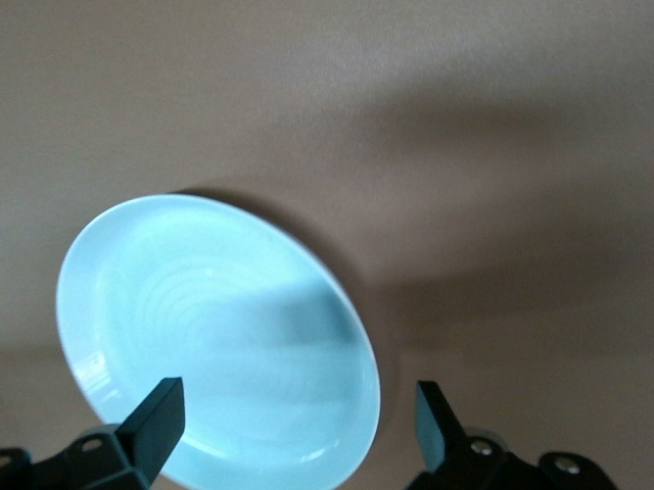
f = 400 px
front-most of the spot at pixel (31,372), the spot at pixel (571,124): the spot at pixel (571,124)
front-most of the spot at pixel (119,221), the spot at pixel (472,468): the spot at pixel (472,468)
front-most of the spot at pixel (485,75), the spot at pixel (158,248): the spot at pixel (485,75)
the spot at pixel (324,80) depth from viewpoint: 159 millimetres
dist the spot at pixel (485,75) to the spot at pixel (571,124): 35 millimetres
